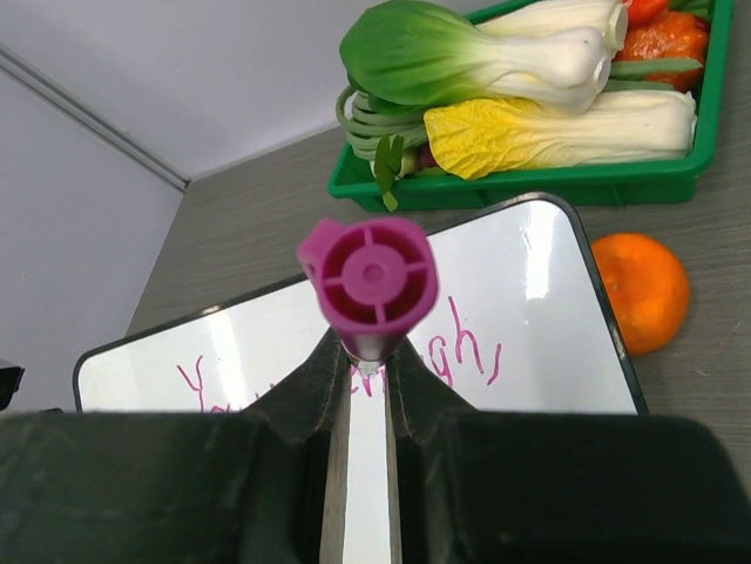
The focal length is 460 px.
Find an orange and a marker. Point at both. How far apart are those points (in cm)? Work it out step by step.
Orange: pixel (645, 279), depth ≈ 30.0 cm
Marker: pixel (371, 273), depth ≈ 5.9 cm
Gap in the image plane ≈ 17.8 cm
Depth gap = 30.0 - 5.9 = 24.1 cm
Distance = √(gap in the image plane² + depth gap²) = √(17.8² + 24.1²) = 30.0 cm
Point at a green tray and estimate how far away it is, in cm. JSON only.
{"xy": [661, 181], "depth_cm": 32.9}
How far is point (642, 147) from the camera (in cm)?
33.3
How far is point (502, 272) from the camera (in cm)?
27.6
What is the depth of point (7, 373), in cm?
38.9
